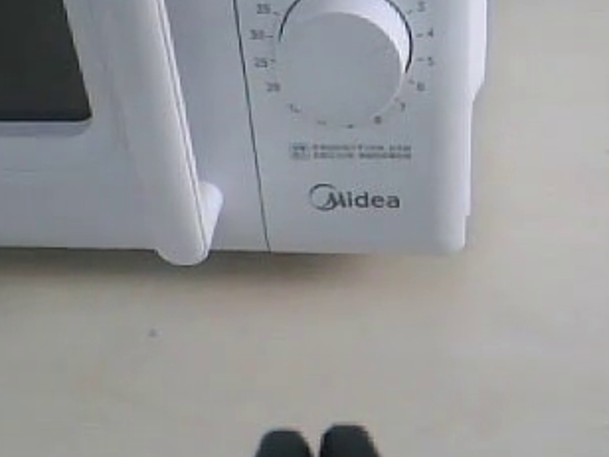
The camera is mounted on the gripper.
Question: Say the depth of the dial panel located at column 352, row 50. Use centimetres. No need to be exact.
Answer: 33 cm

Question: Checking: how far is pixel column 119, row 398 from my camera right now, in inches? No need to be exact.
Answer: 14 in

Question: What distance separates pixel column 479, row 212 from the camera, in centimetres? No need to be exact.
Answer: 43 cm

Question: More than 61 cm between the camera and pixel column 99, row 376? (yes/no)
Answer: no

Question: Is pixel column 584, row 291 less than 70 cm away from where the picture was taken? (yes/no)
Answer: yes

